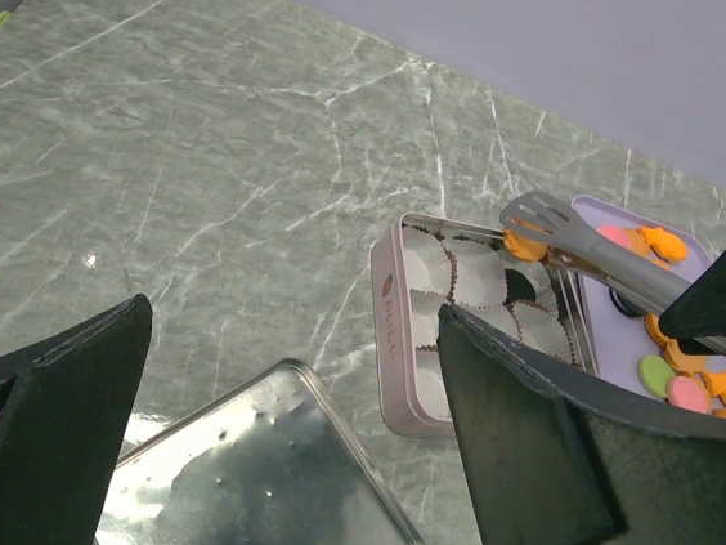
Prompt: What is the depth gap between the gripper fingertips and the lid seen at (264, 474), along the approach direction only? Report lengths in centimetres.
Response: It's 2.4 centimetres.

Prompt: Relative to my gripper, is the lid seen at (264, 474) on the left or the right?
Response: Left, judging by the image.

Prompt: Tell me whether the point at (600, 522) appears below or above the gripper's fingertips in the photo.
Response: The point at (600, 522) appears below the gripper's fingertips in the photo.

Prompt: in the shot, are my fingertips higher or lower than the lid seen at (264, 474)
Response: The fingertips are higher in the shot.

